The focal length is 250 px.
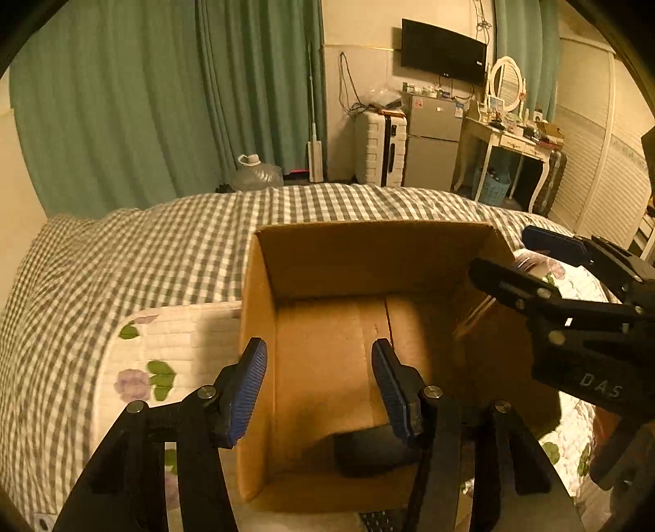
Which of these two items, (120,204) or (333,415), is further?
(120,204)

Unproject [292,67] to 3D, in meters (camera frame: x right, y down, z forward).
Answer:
(-0.192, -1.584, 1.375)

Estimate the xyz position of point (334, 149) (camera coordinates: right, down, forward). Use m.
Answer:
(0.132, -1.059, 1.840)

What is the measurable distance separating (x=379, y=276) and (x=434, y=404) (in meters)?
0.181

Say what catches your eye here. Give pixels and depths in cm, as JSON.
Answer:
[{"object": "checked bedspread", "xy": [143, 262], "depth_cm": 29.9}, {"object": "black rectangular block", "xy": [369, 452], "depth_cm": 15.8}, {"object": "open brown cardboard box", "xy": [369, 262], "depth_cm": 22.0}]

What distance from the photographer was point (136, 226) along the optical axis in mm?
381

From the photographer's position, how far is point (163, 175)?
1.093m

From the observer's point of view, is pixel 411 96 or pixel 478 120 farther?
pixel 478 120

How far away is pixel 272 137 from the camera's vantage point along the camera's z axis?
1.787m

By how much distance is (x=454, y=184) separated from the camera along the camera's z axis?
73.55 inches

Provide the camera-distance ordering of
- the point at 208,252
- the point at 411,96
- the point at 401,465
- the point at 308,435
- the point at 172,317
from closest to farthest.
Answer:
the point at 401,465 → the point at 308,435 → the point at 172,317 → the point at 208,252 → the point at 411,96

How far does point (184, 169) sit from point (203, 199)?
121.8 centimetres

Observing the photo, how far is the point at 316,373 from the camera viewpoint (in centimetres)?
22.2

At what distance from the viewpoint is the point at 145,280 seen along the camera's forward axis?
0.907 feet

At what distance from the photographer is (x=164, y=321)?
240 millimetres

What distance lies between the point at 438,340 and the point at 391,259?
0.105 meters

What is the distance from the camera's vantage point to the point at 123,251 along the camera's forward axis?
32.3cm

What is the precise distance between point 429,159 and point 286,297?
1696mm
